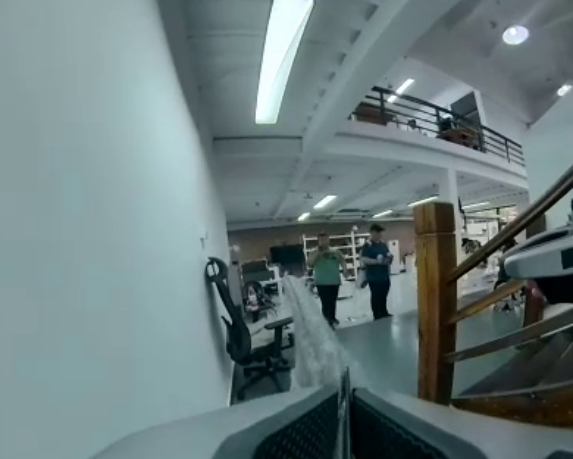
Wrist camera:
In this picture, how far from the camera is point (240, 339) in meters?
about 1.53 m
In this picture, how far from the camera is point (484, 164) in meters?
about 3.38 m
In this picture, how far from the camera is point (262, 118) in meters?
about 1.85 m
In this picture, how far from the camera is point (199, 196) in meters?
about 1.84 m
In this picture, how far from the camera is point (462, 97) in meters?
about 4.01 m
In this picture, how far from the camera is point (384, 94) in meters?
about 3.41 m
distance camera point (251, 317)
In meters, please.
about 2.01 m
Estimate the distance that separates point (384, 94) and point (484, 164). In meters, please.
about 2.40 m
